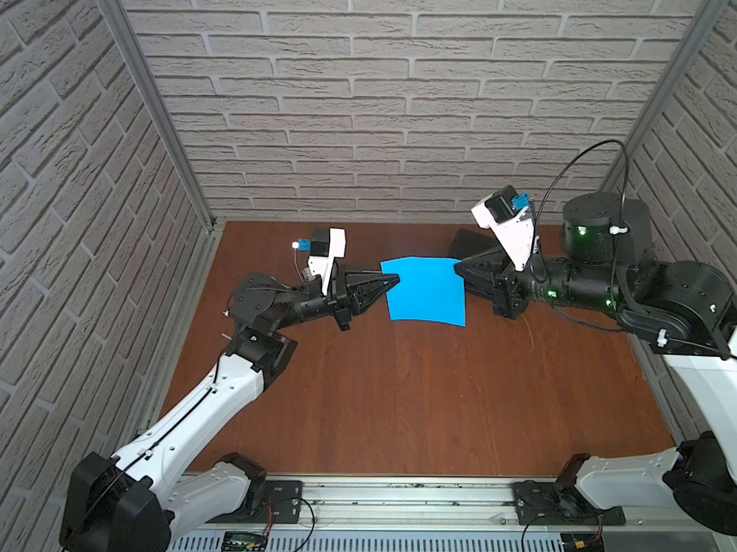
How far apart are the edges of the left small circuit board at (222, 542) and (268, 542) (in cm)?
8.9
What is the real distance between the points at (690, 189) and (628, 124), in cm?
24.8
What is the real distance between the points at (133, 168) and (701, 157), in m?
1.228
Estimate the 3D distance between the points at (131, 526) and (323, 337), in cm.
61.6
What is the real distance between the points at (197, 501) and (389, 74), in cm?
88.6
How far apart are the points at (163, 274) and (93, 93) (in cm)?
44.1
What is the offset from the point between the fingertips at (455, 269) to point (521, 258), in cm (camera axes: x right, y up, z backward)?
6.1, 1.5, 8.2
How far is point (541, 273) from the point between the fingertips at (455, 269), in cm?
13.0
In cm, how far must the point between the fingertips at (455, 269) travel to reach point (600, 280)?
18.8
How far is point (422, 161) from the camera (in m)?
1.106
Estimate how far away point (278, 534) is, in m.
0.725
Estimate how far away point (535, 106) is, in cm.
97.7
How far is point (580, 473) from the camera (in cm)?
65.2
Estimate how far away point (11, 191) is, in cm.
58.6
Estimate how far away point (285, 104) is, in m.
0.969
